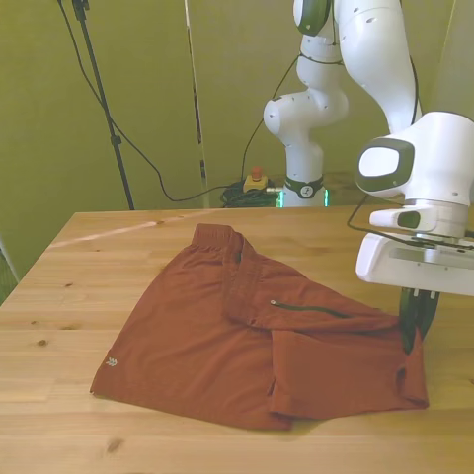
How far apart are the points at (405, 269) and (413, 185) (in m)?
0.121
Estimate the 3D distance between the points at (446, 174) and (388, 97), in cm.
23.5
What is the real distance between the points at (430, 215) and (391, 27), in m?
0.323
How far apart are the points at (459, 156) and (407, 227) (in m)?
0.116
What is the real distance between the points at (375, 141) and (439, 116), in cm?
9.1
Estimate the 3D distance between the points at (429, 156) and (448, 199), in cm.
6.7
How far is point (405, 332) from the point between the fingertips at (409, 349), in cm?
2.8
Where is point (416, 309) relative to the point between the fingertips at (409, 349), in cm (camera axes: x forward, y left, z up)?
-1.5, -0.4, 6.1
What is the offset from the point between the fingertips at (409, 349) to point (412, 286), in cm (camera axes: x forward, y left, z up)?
-1.8, 0.3, 9.5
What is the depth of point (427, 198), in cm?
53.3
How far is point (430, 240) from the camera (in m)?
0.540
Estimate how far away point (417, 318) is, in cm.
56.0
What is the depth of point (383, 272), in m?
0.539
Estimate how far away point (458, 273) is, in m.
0.555
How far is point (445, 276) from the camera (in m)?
0.553
